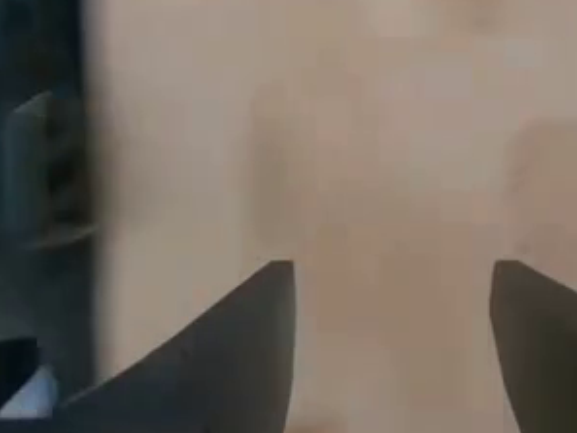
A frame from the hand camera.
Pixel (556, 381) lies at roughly 8 cm from the camera.
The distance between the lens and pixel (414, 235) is 22 cm.
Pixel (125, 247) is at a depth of 24 cm.
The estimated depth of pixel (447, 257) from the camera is 22 cm.
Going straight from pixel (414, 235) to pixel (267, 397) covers 15 cm.
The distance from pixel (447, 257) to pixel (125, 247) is 12 cm.
